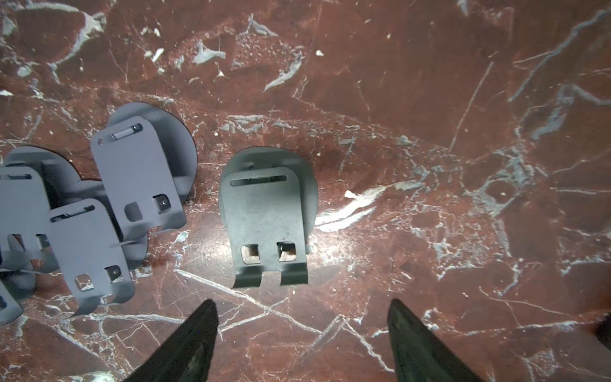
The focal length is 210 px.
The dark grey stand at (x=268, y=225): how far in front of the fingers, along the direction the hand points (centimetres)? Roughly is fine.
approx. 7 cm
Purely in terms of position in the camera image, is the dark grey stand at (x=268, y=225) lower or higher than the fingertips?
higher
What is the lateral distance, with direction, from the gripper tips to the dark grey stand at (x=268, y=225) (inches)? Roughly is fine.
1 in left
